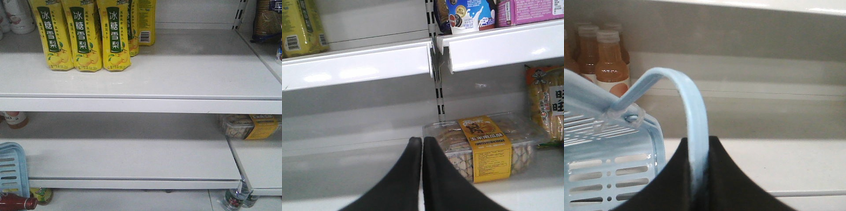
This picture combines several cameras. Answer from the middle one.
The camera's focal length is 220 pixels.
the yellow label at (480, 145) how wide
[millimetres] 81
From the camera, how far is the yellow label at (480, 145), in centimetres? 43.3
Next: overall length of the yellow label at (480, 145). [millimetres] 159
